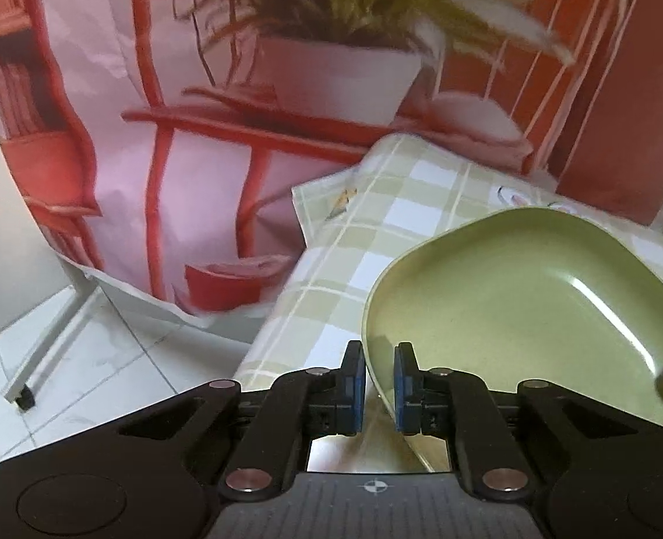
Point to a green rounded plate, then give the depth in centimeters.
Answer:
(536, 309), 17.5 centimeters

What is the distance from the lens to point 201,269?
506mm

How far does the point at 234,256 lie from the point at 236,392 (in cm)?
40.7

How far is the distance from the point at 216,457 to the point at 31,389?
862 mm

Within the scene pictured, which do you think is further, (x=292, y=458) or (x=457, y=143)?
(x=457, y=143)

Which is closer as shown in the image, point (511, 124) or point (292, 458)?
point (292, 458)

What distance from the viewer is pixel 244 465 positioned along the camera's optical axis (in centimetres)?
6.5

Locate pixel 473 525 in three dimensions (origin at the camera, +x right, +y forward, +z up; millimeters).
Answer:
(19, 50, -36)

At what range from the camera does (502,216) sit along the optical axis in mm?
181

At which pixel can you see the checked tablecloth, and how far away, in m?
[402, 228], 0.285 m

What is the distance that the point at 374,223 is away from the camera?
28.7cm

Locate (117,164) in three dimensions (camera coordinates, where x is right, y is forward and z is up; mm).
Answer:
(-268, 484, 126)

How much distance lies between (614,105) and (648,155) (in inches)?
2.43

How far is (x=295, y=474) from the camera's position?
6.5 cm

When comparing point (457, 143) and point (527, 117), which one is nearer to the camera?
point (527, 117)

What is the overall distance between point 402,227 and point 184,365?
1.967 ft

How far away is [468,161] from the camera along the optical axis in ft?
1.201

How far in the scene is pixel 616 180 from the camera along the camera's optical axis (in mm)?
334

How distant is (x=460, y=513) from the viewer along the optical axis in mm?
53
